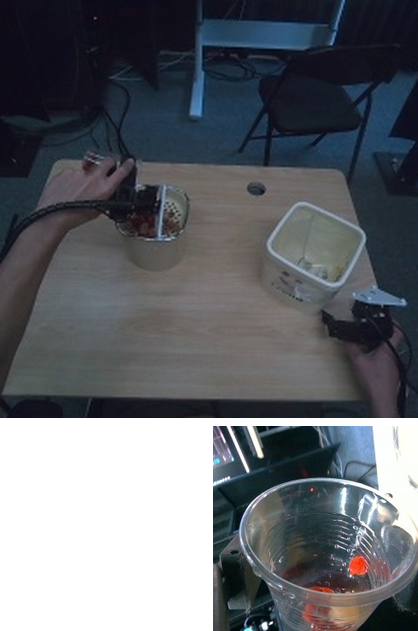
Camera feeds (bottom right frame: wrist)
<question>What is the depth value of pixel (x=244, y=460)?
Options: 1.37 m | 2.98 m</question>
<answer>1.37 m</answer>
<question>What is the depth value of pixel (x=222, y=525)?
Options: 4.32 m | 2.00 m</question>
<answer>2.00 m</answer>
<question>What is the depth value of pixel (x=214, y=447)?
Options: 1.29 m | 1.89 m</question>
<answer>1.29 m</answer>
<question>What is the depth value of the lit monitor seen at (x=214, y=448)?
Options: 0.30 m | 1.29 m | 0.49 m | 0.80 m</question>
<answer>1.29 m</answer>
<question>What is the depth value of pixel (x=338, y=443)?
Options: 0.89 m | 2.50 m | 0.53 m | 1.49 m</question>
<answer>1.49 m</answer>
<question>What is the depth value of pixel (x=372, y=470)?
Options: 0.36 m | 1.40 m | 0.71 m | 2.79 m</question>
<answer>1.40 m</answer>
<question>depth of pixel (x=305, y=453)
Options: 0.82 m | 1.42 m | 0.47 m</question>
<answer>1.42 m</answer>
<question>how far is it the lit monitor seen at (x=214, y=448) to pixel (x=338, y=443)
Options: 0.94 m | 1.56 m | 0.57 m | 0.34 m</question>
<answer>0.94 m</answer>
